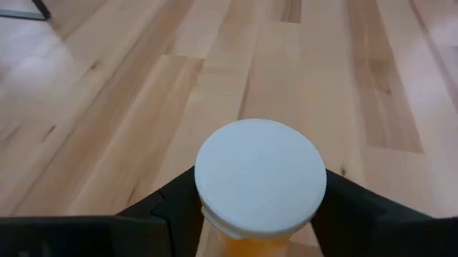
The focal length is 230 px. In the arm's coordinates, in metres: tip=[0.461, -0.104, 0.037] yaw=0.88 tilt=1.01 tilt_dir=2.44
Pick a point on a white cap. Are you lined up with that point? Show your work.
White cap: pixel (260, 170)
Where the gripper would land if lowered straight down: (252, 171)
Gap right in the image: about -0.001 m
Gap up in the image: about -0.015 m
Image right, in the arm's axes = (cos(yaw), sin(yaw)) = (cos(0.88), sin(0.88)) = (0.637, 0.771)
Image up, in the arm's axes = (-sin(yaw), cos(yaw)) = (-0.771, 0.637)
Move = gap right * image right + gap up * image up = -0.001 * (0.637, 0.771) + (-0.015) * (-0.771, 0.637) = (0.011, -0.010) m
Goal = tip + move = (0.461, -0.104) + (0.011, -0.010) = (0.472, -0.114) m
Length of the move = sqrt(0.011^2 + (-0.010)^2) = 0.015 m
Lined up (within 0.02 m)? 0.015 < 0.02, so yes
